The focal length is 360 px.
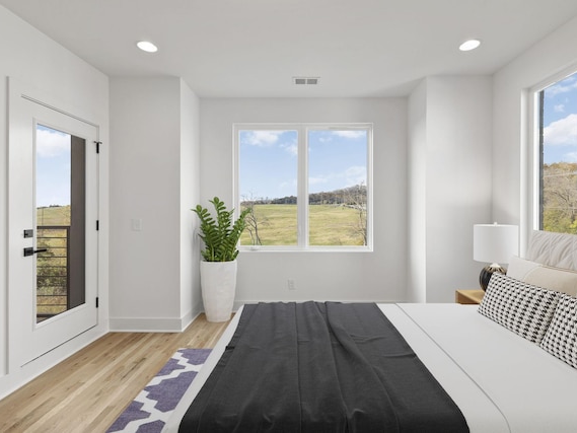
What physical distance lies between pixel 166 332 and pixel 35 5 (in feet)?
9.73

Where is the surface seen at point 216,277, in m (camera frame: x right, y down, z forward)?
(-0.79, 0.67, 3.99)

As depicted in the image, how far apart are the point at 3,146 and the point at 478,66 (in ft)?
13.2

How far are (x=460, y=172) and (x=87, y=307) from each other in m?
3.96

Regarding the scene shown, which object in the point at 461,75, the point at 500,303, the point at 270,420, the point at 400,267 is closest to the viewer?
the point at 270,420

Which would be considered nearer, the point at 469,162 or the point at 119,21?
the point at 119,21

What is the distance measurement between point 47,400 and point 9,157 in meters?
1.67

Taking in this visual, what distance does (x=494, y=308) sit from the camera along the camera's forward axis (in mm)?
2179

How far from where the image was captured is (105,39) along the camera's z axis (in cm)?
298

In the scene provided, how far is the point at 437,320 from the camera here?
2.23 m

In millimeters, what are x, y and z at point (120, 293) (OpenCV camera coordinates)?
(-1759, 807, 3823)

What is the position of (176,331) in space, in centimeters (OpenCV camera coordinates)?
(-116, 119, 379)

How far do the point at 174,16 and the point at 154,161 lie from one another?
5.19 ft

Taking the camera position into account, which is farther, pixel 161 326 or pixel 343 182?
pixel 343 182

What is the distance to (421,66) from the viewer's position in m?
3.45

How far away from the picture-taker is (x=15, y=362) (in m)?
2.62

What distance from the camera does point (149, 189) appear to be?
12.5ft

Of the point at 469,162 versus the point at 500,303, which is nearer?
the point at 500,303

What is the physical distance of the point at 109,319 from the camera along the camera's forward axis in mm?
3830

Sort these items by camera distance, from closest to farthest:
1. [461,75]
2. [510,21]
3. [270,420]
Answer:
[270,420], [510,21], [461,75]

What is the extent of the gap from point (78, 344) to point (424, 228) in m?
3.54

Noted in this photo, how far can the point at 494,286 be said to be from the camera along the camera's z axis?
2281 mm

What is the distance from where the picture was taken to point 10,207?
8.43ft
